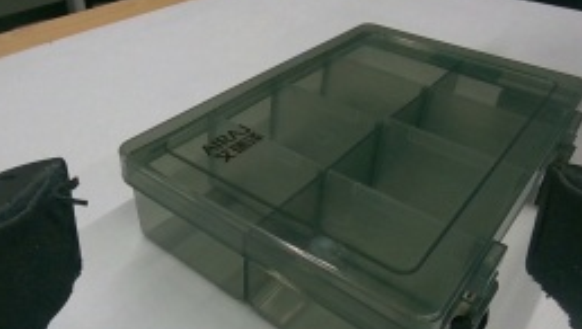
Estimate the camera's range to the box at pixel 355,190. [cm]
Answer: About 18.9 centimetres from the camera.
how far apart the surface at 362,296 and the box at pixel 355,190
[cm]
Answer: Approximately 5.7 centimetres.
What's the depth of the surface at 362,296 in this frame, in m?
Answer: Roughly 0.140 metres.
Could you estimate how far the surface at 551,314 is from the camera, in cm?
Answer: It's 19.6 centimetres away.
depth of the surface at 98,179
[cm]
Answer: It's 24.9 centimetres away.
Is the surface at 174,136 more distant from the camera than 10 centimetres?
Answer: yes
